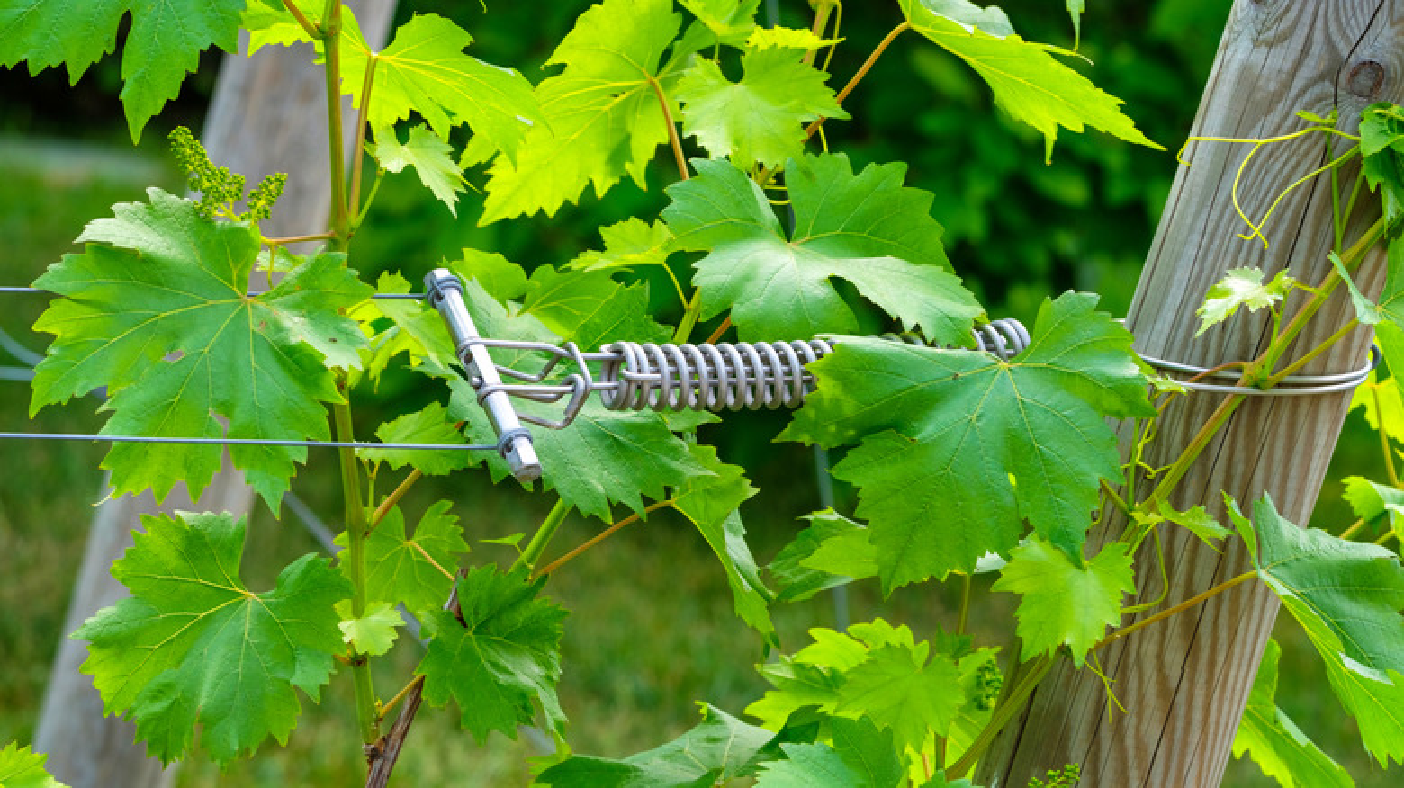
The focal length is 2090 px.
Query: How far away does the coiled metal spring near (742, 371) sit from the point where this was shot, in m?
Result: 0.82
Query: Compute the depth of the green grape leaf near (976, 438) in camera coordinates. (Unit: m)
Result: 0.83
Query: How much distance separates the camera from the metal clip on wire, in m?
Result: 0.80
